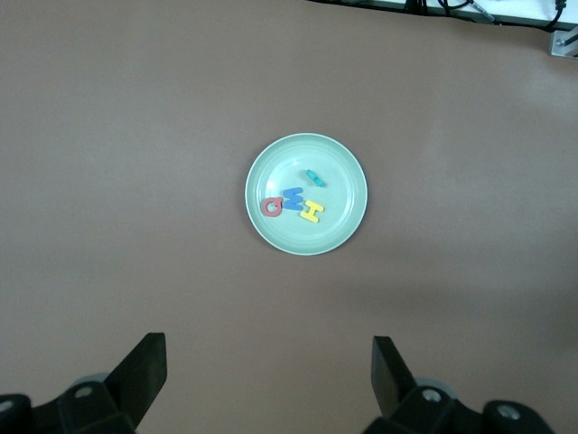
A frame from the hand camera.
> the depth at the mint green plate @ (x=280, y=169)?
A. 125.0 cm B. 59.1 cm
B.
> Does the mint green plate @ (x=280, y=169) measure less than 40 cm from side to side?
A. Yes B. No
A.
